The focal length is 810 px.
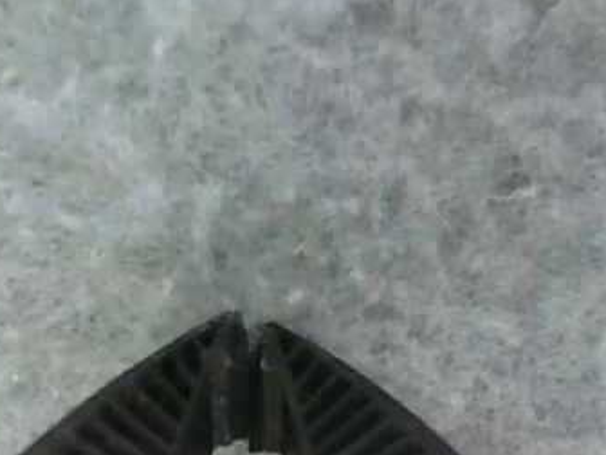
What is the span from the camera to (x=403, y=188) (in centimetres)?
11.9

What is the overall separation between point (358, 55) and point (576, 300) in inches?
2.01

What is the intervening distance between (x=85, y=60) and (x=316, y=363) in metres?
0.052

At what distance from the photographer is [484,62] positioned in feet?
0.381

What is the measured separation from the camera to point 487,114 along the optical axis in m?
0.118

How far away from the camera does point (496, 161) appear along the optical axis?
12.0 cm

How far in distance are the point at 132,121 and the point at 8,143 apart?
0.017m

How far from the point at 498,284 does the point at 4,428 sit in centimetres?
7.7

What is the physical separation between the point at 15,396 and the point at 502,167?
0.079m

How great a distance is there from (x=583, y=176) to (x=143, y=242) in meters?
0.066

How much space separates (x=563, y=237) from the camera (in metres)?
0.124

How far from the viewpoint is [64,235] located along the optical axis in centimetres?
11.6

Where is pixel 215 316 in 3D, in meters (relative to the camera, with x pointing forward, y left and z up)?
(0.121, 0.013, -0.013)

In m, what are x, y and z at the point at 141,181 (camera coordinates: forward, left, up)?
(0.115, 0.023, 0.007)

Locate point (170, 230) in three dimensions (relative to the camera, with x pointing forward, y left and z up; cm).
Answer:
(11.7, 1.9, 0.0)

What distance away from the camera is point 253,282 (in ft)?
0.395

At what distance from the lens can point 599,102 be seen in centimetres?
11.9

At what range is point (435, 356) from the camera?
0.126m
